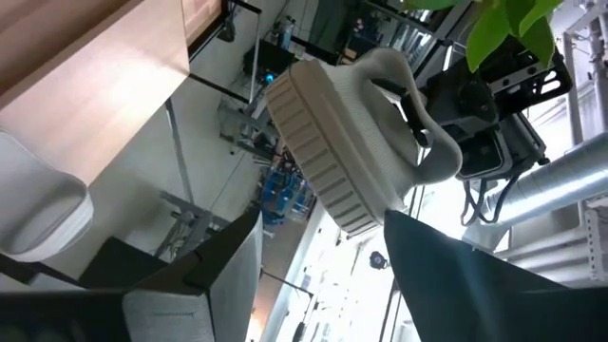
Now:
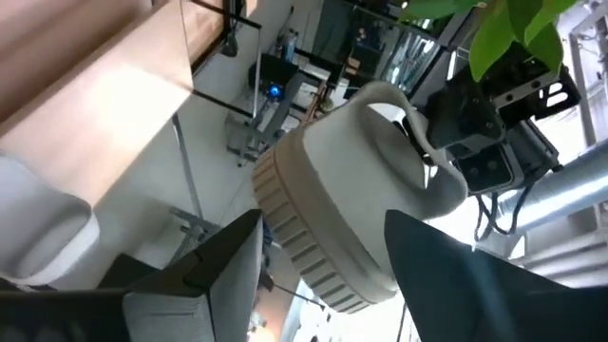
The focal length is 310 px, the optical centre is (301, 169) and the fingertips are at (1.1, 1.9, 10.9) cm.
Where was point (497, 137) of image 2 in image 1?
[491, 120]
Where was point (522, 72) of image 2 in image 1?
[518, 60]
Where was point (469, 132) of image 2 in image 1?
[465, 113]
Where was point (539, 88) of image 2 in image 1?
[534, 75]
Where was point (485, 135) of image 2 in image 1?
[480, 117]
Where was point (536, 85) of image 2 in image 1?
[532, 71]
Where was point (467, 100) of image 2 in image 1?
[465, 82]
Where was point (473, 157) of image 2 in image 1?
[467, 141]
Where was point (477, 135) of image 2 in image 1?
[472, 117]
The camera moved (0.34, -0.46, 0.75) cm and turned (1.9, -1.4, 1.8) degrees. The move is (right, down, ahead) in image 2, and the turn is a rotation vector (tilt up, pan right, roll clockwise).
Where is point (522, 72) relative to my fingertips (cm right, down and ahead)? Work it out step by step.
Match in image 1: (518, 60)
Lens distortion: small
Without the rotation = (518, 60) rotated by (-1.9, 1.4, -1.8) degrees = (523, 63)
Disparity in y = 63 − 72 = -9 px, too small to triangulate
Depth by eye ≈ 26.8 cm
Right of the camera ≈ 19.3 cm
Down from the camera ≈ -8.5 cm
From the fingertips = (right, down, depth) − fingertips = (19.3, -8.5, 26.8) − (1.1, 1.9, 10.9) = (18.2, -10.4, 15.9) cm
Is that point where the fingertips would close? no
